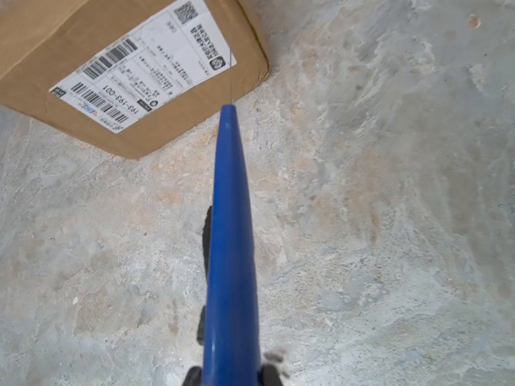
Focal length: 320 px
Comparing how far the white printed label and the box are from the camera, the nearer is the box.
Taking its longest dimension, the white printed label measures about 12.6 centimetres.
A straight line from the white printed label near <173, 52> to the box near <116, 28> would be 4.5 centimetres long.
